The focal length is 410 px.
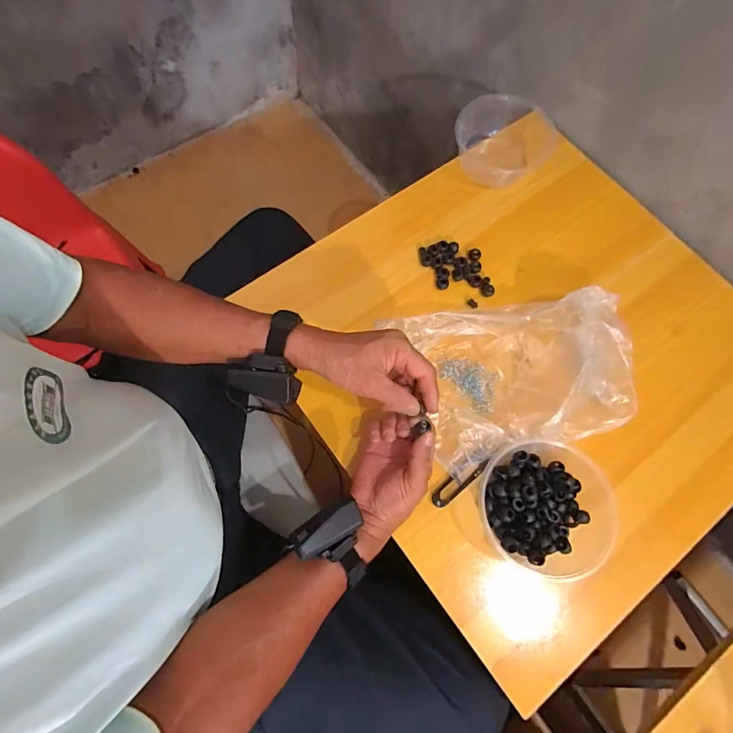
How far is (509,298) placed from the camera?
22.68 inches

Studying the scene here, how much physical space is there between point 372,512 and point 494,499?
0.479ft

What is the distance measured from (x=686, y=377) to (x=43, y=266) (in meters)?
0.717

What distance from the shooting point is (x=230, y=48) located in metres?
1.117

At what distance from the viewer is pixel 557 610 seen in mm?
445

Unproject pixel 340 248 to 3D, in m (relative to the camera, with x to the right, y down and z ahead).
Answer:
(-0.038, -0.170, 0.584)

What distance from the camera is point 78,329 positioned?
38.2cm

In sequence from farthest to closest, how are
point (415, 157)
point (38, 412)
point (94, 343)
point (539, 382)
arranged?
1. point (415, 157)
2. point (539, 382)
3. point (94, 343)
4. point (38, 412)

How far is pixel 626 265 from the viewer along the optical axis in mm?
598

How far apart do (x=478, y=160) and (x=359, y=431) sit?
47.0cm

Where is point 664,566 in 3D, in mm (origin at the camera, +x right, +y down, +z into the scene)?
(340, 228, 467)

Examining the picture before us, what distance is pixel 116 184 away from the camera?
1.204 m

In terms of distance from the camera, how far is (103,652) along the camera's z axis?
23.2 centimetres

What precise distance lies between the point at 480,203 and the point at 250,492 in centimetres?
55.5

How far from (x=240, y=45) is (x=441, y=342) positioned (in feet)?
3.707

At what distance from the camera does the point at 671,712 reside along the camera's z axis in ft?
1.383

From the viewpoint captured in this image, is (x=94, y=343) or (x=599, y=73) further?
(x=599, y=73)

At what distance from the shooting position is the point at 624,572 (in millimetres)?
459

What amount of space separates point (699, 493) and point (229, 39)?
142.9 cm

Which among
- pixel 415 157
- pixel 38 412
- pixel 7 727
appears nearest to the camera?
pixel 7 727

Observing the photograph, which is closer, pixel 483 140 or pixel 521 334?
pixel 521 334

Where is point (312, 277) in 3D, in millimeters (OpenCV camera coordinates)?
(-75, -123, 566)

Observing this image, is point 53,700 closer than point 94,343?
Yes
